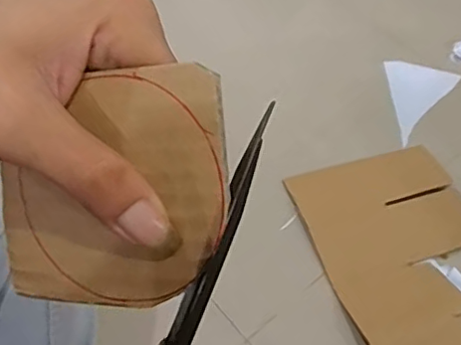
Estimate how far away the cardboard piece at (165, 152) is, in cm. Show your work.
Edge pixels: (114, 70), (114, 307)
Physical size ≈ 8.6 cm
Size in pixels = 307 - 70 = 237 px
Focal length ≈ 560 px
Distance from the camera = focal length × physical size / size in pixels = 560 × 8.6 / 237 = 20.3 cm
